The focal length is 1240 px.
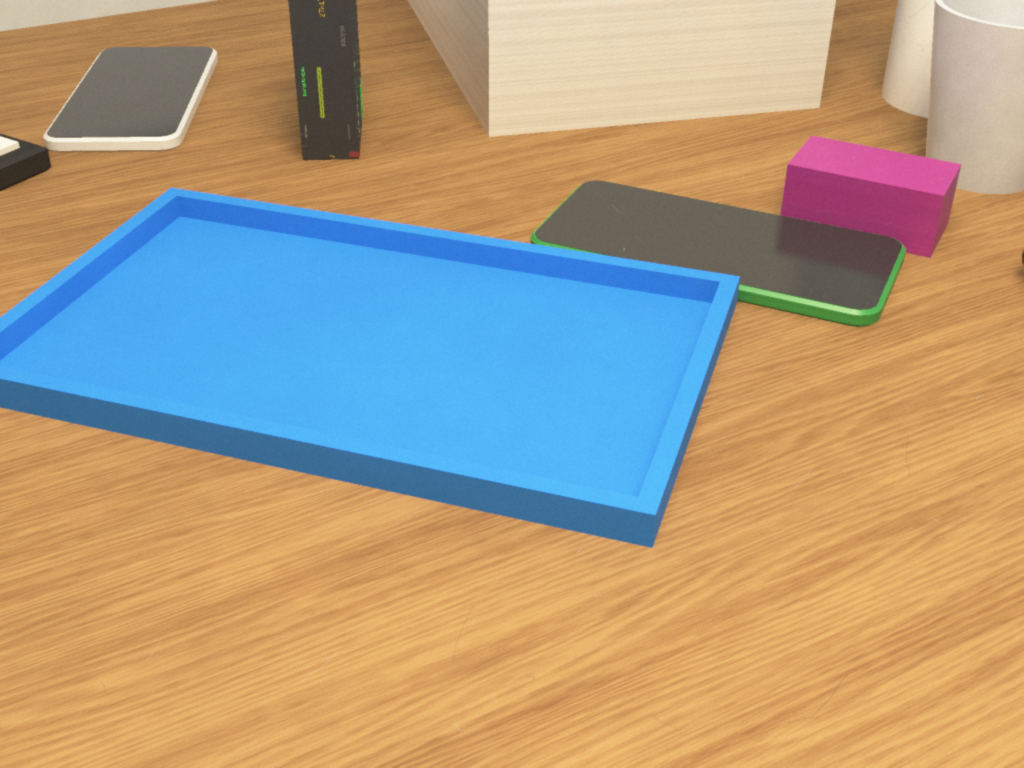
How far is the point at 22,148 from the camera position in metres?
0.64

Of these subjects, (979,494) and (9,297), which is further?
(9,297)

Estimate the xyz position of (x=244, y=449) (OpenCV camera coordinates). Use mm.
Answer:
(-95, 23, 438)

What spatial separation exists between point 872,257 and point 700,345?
12.3 cm

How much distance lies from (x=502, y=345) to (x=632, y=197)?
14.4 centimetres

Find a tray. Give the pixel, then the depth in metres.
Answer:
[382, 357], 0.493 metres

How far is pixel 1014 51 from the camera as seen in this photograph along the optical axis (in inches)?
22.96

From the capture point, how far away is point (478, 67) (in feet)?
2.27

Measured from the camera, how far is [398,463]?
0.42m

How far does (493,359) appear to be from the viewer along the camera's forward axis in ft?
1.62

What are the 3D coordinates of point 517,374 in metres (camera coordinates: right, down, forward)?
(0.002, -0.004, 0.484)

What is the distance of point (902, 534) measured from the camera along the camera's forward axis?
0.41m

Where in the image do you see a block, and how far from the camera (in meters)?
[871, 191], 0.571 meters

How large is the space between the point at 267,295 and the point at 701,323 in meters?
0.18

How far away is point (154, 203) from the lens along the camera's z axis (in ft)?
1.91

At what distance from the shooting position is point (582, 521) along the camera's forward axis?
0.41 m

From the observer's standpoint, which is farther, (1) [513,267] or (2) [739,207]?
(2) [739,207]

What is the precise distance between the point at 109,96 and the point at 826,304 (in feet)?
1.42

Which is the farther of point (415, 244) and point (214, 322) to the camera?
point (415, 244)
